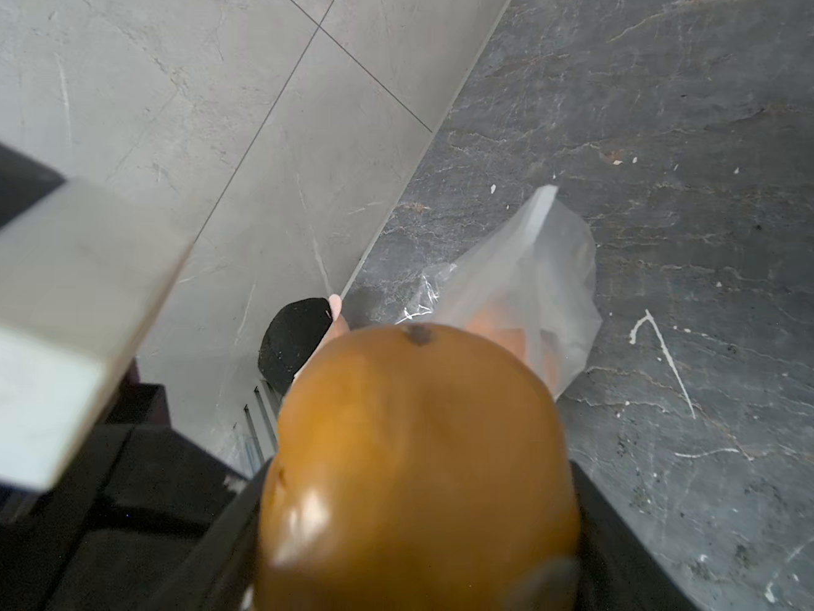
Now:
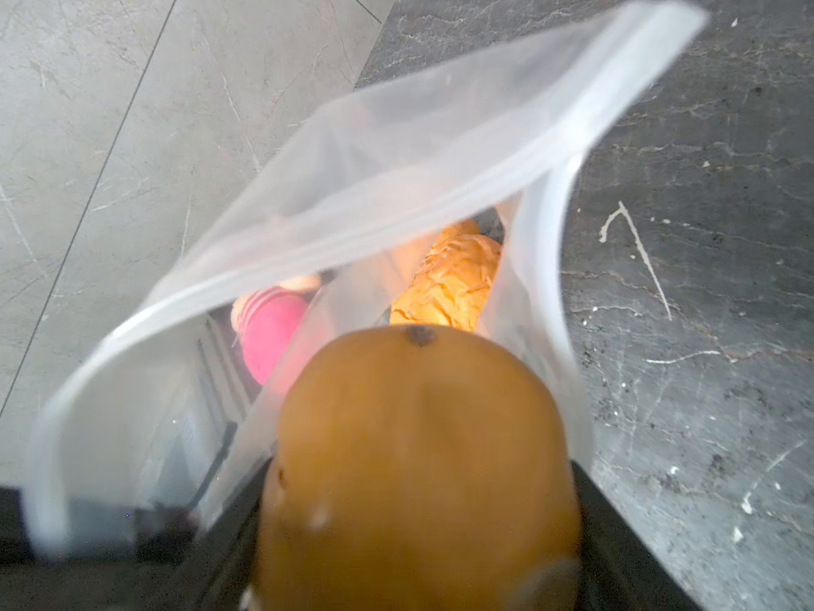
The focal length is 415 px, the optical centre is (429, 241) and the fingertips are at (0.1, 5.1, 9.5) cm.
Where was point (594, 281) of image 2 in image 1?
[626, 378]
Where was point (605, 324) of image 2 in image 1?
[637, 418]
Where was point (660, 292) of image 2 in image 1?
[684, 393]
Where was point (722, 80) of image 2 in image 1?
[728, 216]
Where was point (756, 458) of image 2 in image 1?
[775, 550]
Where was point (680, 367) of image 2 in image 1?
[704, 462]
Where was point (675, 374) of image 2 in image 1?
[700, 468]
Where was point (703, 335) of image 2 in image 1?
[723, 434]
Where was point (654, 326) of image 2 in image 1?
[680, 422]
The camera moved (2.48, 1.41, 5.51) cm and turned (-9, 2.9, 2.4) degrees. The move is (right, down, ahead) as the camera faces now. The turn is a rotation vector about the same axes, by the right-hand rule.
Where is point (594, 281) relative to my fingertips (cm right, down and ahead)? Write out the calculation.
Same point in image 1: (626, 378)
Lens distortion: small, but non-square pixels can throw off triangulation
Depth by eye ~ 24.6 cm
Right of the camera ~ 9.8 cm
Down from the camera ~ 2.2 cm
Offset = (right, down, depth) - fingertips = (9.8, 2.2, 24.6) - (0.1, 5.1, 9.5) = (9.7, -2.9, 15.1) cm
If I closed now, would that point be between the fingertips? no
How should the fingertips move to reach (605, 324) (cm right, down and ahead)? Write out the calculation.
Same point in image 1: (637, 418)
Lens distortion: small, but non-square pixels can throw off triangulation
Depth by eye ~ 23.5 cm
Right of the camera ~ 10.0 cm
Down from the camera ~ 4.4 cm
Offset = (right, down, depth) - fingertips = (10.0, 4.4, 23.5) - (0.1, 5.1, 9.5) = (9.9, -0.7, 14.0) cm
If I closed now, would that point be between the fingertips? no
